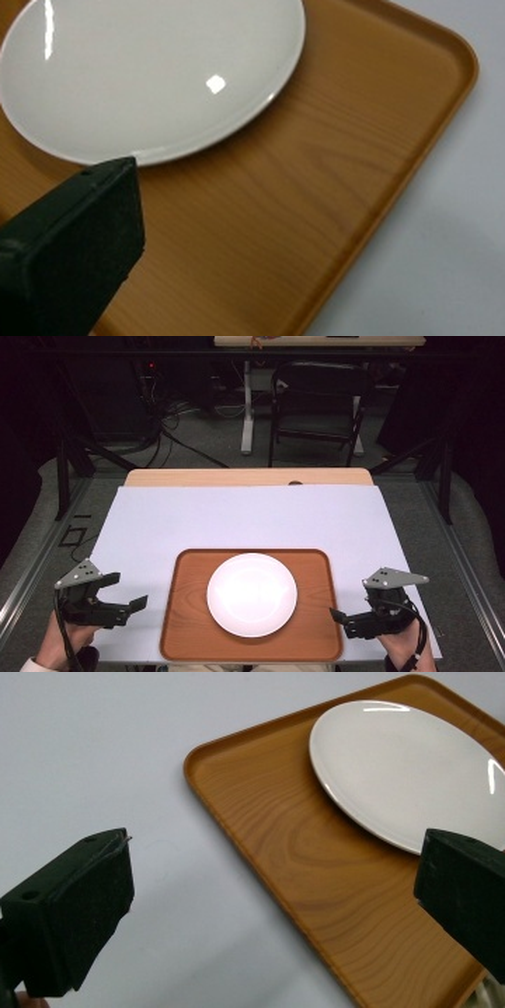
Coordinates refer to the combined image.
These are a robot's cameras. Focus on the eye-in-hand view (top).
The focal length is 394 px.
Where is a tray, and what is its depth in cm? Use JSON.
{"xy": [322, 174], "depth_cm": 22.6}
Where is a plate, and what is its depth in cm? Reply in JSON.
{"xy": [150, 42], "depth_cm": 27.7}
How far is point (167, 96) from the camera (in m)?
0.253
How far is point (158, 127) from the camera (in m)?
0.241
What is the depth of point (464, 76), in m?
0.252
